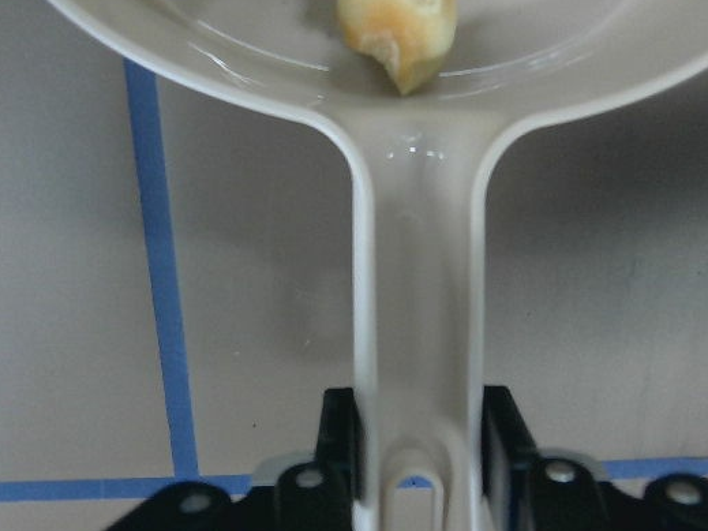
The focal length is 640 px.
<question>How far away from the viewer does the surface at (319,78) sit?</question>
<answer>195 millimeters</answer>
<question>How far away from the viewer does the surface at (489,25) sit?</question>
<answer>199 millimeters</answer>
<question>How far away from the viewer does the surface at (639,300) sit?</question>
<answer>244 millimeters</answer>
